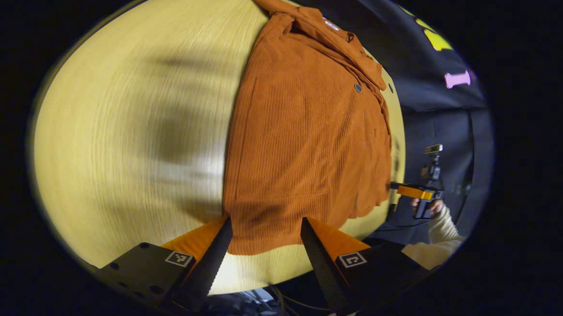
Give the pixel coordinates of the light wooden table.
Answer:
[120,126]

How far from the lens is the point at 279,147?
5.99 inches

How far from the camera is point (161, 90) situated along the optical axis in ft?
0.310

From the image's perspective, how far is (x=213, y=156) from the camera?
0.127m

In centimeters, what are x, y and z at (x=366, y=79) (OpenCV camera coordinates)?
(18.0, -18.4, 24.9)

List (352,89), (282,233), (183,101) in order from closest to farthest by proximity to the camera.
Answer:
(183,101), (282,233), (352,89)

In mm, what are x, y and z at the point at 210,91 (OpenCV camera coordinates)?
(-65, -71, 120)

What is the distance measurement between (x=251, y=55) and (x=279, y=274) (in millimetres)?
347

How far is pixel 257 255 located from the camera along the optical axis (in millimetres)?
159

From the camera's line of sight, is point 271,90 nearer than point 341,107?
Yes

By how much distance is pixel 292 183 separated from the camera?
0.529 feet

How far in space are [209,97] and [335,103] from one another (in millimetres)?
161

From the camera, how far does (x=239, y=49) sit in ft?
0.424

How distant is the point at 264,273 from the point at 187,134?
0.761 feet

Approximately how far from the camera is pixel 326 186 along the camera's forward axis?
188 millimetres

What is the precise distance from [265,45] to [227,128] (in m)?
0.122

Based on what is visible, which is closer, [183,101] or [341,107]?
[183,101]

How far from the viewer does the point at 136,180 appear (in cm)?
8.9

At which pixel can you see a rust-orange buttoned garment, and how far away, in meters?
(307, 141), 0.170 meters
